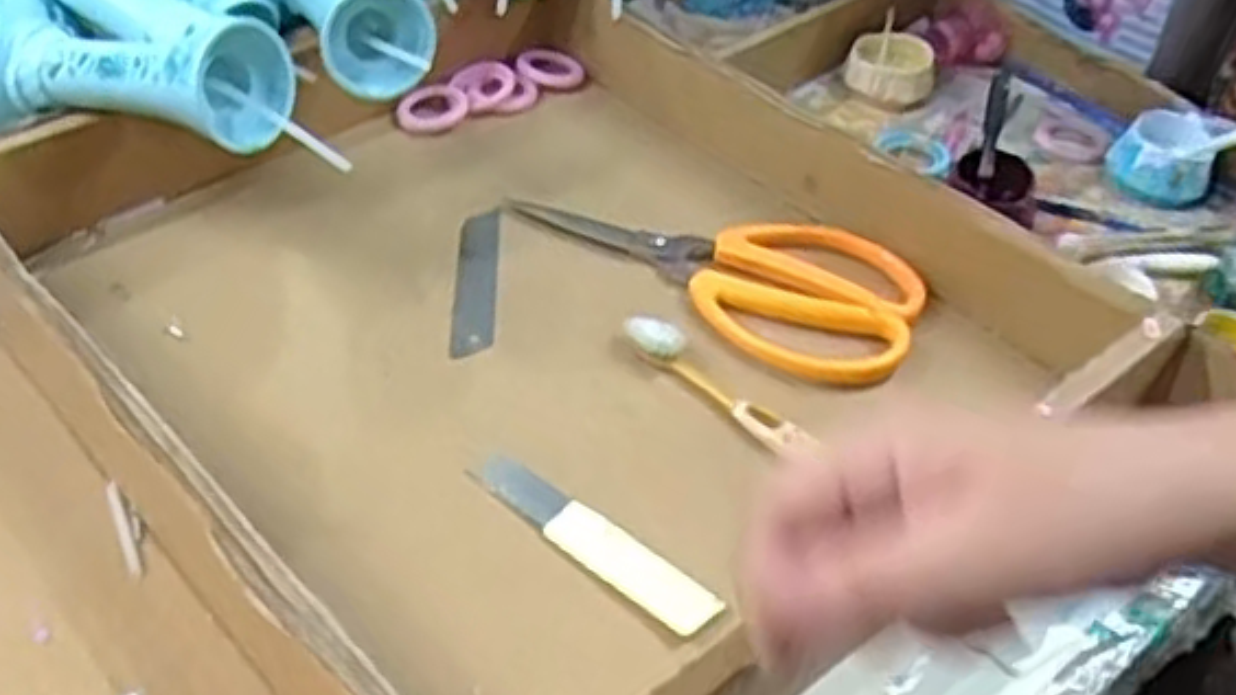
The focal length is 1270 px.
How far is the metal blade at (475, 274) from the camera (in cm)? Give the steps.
Opposite edges: (478, 213), (470, 356)
Actual size ≈ 6.3 cm
Size in pixels = √((478 − 470)² + (356 − 213)²) = 143 px
Depth = focal length × actual size ÷ size in pixels = 1270 × 6.3 ÷ 143 = 56.0 cm
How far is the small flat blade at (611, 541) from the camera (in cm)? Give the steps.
Opposite edges: (483, 462), (708, 625)
Actual size ≈ 9.9 cm
Size in pixels = √((708 − 483)² + (625 − 462)²) = 278 px
Depth = focal length × actual size ÷ size in pixels = 1270 × 9.9 ÷ 278 = 45.2 cm
